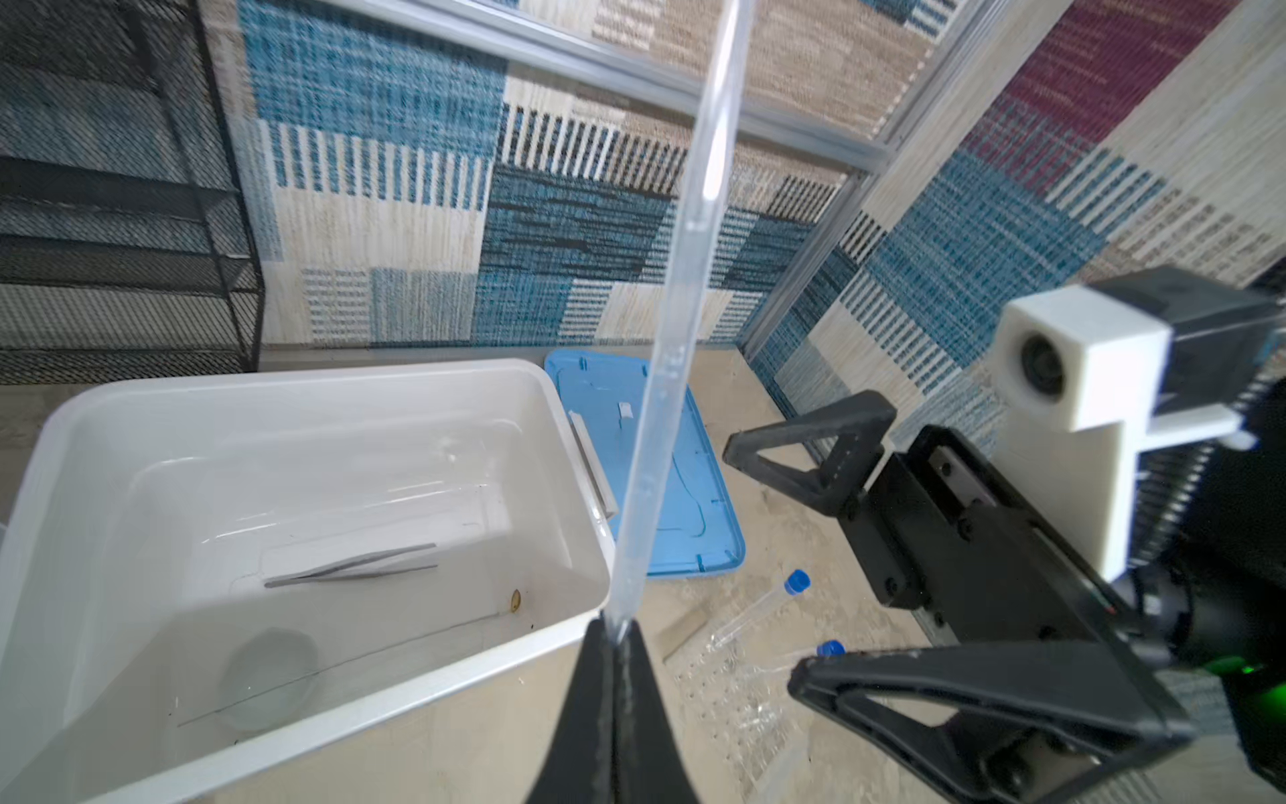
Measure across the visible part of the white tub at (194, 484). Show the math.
Actual size ≈ 23.5 cm
Opposite edges: (289, 372), (310, 749)
Apparent size = √((310 − 289)² + (749 − 372)²) = 378 px
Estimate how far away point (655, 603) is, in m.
0.513
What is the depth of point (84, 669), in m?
0.255
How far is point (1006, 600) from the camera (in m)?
0.153
